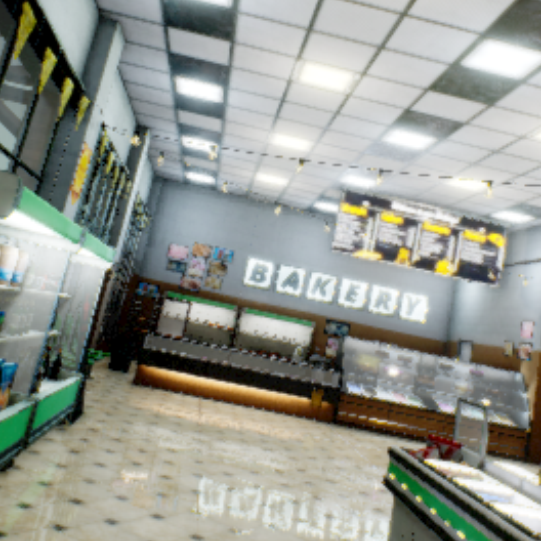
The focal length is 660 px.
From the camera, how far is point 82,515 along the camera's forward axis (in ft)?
16.7

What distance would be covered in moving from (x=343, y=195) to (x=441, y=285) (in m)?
5.92

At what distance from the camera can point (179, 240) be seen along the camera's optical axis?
1861 cm

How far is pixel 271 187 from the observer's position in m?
16.7

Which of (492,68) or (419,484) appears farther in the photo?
(492,68)

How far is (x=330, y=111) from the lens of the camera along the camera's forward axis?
10.1 meters

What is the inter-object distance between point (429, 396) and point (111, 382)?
21.8ft

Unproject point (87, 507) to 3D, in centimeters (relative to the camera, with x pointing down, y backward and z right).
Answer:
(172, -528, -137)

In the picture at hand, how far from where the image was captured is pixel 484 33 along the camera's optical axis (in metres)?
6.64

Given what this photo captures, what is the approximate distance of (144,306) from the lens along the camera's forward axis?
18420 mm

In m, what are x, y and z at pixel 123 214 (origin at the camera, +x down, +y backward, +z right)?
(-1.21, -13.20, -2.93)

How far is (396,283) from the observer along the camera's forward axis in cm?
1917

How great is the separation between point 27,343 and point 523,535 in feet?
20.2

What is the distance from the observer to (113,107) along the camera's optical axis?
1063cm

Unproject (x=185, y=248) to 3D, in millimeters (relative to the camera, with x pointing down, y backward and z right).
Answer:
(-725, -18610, -2376)

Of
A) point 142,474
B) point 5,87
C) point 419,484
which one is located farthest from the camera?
point 5,87

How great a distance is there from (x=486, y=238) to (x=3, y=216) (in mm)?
13202

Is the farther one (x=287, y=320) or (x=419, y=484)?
(x=287, y=320)

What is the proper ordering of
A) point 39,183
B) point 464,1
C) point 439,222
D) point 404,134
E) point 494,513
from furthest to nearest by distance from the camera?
point 439,222
point 404,134
point 39,183
point 464,1
point 494,513

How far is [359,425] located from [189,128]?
6.75 meters

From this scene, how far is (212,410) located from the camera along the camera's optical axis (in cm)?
1177

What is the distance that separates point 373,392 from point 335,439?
276 cm

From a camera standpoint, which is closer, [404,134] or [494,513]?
[494,513]
